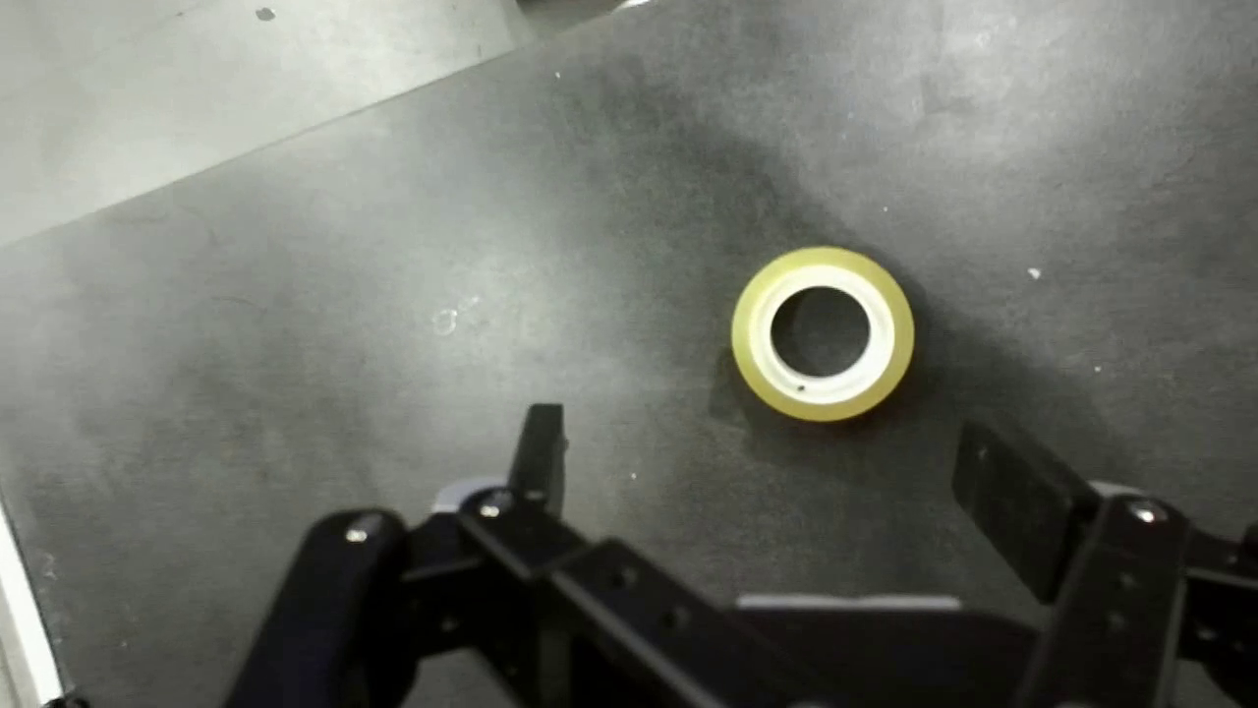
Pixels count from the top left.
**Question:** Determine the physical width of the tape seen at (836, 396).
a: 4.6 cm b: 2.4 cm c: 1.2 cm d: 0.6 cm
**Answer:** a

